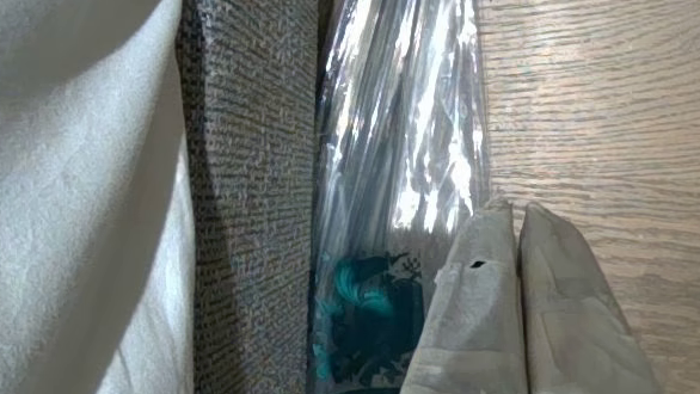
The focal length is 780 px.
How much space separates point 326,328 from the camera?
502 mm

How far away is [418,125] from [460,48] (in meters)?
0.065

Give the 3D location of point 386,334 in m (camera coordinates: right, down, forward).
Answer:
(0.023, 0.088, 0.486)

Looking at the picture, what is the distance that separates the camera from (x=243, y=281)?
320 millimetres

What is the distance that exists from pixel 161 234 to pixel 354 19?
0.342 metres

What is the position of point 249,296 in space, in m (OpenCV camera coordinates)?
(-0.042, 0.042, 0.328)

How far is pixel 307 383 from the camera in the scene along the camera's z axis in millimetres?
504

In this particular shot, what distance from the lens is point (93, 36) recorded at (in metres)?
0.207

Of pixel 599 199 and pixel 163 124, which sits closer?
pixel 163 124

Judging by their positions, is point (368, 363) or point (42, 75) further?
point (368, 363)

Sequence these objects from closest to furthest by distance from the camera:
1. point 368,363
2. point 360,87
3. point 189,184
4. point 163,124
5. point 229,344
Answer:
point 163,124
point 189,184
point 229,344
point 368,363
point 360,87

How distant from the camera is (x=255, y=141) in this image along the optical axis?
12.95 inches

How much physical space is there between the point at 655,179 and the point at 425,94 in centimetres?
18.0

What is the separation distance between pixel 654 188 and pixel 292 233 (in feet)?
0.954

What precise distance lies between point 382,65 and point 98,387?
1.218 feet

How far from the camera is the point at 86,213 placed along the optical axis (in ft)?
0.646

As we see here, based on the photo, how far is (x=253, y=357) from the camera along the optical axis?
340mm

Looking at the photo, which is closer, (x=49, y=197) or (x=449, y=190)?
(x=49, y=197)

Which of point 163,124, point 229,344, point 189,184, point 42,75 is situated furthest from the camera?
point 229,344

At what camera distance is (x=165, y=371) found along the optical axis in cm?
23.7

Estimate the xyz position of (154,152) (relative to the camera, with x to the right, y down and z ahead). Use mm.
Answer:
(-56, -12, 233)

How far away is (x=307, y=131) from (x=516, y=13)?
20.7 centimetres

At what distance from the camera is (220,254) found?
293mm
